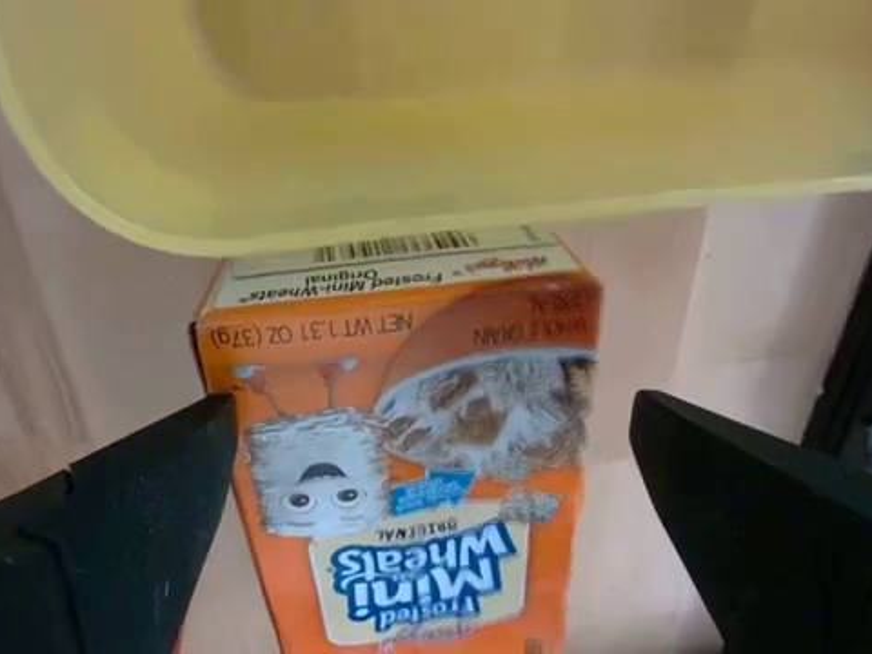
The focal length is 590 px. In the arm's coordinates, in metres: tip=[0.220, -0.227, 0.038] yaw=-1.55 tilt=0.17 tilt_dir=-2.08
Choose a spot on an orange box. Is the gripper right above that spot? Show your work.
Orange box: pixel (398, 351)
Going straight down, the gripper lands at: (442, 407)
Error right in the picture ~ -0.008 m
Error up in the picture ~ 0.012 m
Picture right, in the arm's axes = (cos(yaw), sin(yaw)) = (cos(-1.55), sin(-1.55)) = (0.021, -1.000)
Picture up, in the arm's axes = (-sin(yaw), cos(yaw)) = (1.000, 0.021)
Move = error right * picture right + error up * picture up = -0.008 * (0.021, -1.000) + 0.012 * (1.000, 0.021) = (0.012, 0.008) m
New position = tip + move = (0.220, -0.227) + (0.012, 0.008) = (0.232, -0.219) m
Distance to move = sqrt(0.012**2 + 0.008**2) = 0.014 m
Lined up (within 0.02 m)? 0.014 < 0.02, so yes
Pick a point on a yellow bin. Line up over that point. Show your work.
Yellow bin: pixel (244, 126)
Going straight down, the gripper lands at: (442, 407)
Error right in the picture ~ -0.035 m
Error up in the picture ~ 0.048 m
Picture right, in the arm's axes = (cos(yaw), sin(yaw)) = (cos(-1.55), sin(-1.55)) = (0.021, -1.000)
Picture up, in the arm's axes = (-sin(yaw), cos(yaw)) = (1.000, 0.021)
Move = error right * picture right + error up * picture up = -0.035 * (0.021, -1.000) + 0.048 * (1.000, 0.021) = (0.047, 0.036) m
New position = tip + move = (0.220, -0.227) + (0.047, 0.036) = (0.267, -0.191) m
Distance to move = sqrt(0.047**2 + 0.036**2) = 0.059 m
Already lined up (within 0.02 m)? 0.059 >= 0.02, so no
